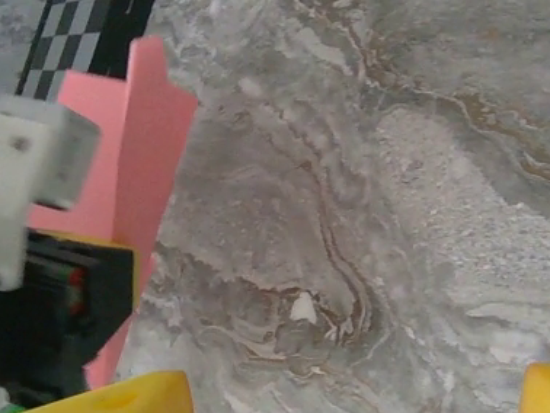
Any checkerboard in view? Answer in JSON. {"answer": true}
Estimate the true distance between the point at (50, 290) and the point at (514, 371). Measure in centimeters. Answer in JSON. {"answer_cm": 19.8}
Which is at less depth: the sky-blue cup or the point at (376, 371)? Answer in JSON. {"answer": null}
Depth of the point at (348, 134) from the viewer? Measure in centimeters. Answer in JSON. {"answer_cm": 34.7}
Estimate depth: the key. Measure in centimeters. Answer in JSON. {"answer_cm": null}
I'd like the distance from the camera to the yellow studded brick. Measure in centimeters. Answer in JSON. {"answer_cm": null}
